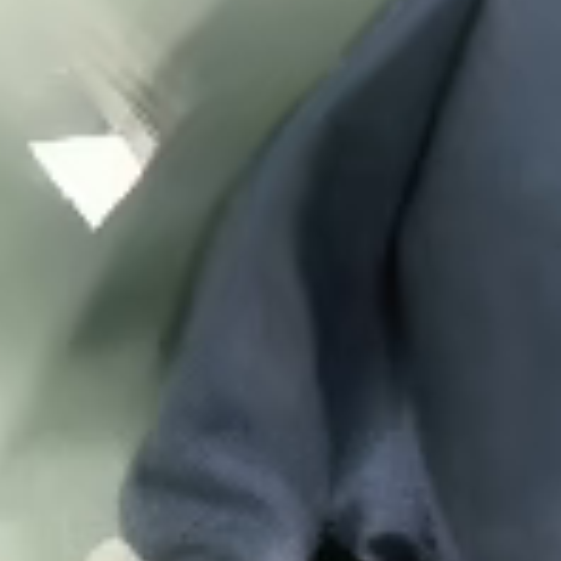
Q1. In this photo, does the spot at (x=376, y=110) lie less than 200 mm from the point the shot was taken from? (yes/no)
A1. yes

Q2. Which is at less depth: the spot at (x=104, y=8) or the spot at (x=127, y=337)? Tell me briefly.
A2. The spot at (x=104, y=8) is in front.

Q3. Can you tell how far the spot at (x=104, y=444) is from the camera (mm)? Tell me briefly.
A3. 158 mm or so.

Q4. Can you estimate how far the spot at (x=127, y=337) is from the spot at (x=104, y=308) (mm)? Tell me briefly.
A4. I get 6 mm.

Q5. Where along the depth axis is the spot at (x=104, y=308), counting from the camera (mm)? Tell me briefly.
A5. 144 mm or so.

